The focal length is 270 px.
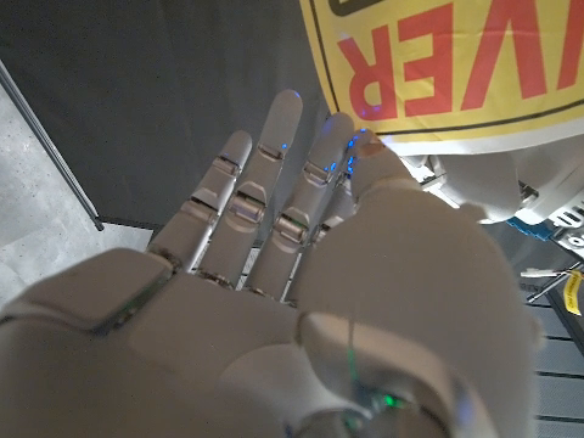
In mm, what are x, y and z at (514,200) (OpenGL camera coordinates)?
(129, 10, -165)

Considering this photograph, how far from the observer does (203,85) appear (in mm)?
558

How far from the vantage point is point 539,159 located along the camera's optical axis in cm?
18.0

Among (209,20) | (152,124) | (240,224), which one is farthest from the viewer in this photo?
(152,124)

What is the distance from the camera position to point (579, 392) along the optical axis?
1609 millimetres

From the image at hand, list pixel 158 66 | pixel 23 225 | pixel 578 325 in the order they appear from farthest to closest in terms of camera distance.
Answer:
pixel 578 325 > pixel 23 225 > pixel 158 66

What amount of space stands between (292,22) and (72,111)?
538 millimetres

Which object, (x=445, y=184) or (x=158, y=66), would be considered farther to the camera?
(x=158, y=66)

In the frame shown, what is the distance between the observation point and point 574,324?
71.36 inches

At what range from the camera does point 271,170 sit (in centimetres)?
13.2

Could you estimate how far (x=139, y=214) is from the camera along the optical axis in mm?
855

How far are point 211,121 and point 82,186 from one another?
0.50m

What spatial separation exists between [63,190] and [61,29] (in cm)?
55.5

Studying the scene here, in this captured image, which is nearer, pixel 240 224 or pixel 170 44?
pixel 240 224

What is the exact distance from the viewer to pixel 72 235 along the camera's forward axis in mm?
930

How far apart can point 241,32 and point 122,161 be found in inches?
17.91

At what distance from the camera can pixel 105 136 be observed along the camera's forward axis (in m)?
0.66

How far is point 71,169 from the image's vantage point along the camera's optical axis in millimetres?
740

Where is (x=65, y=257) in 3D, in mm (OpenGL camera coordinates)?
(-800, -126, -906)

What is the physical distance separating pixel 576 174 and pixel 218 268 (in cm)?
20.9

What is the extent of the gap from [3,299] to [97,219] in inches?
12.24

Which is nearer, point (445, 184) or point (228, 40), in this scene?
point (445, 184)

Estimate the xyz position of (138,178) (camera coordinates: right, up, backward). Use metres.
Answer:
(-0.437, 0.106, -0.746)
